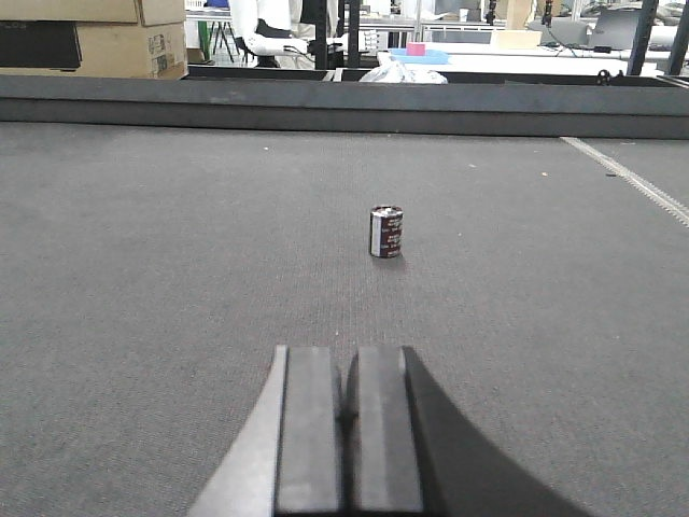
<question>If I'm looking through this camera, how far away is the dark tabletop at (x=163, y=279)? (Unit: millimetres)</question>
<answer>449 mm, roughly.</answer>
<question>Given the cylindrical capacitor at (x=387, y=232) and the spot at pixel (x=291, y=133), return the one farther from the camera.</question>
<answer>The spot at pixel (x=291, y=133) is farther.</answer>
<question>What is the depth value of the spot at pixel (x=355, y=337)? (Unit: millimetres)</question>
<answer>379 mm or so.</answer>
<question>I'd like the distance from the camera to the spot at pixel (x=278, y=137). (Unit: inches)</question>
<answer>33.8 in, roughly.</answer>
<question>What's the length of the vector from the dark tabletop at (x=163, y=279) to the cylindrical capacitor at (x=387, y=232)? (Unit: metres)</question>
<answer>0.198 m or so.</answer>
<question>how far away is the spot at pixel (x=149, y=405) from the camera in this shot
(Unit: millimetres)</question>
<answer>Roughly 316 mm.</answer>
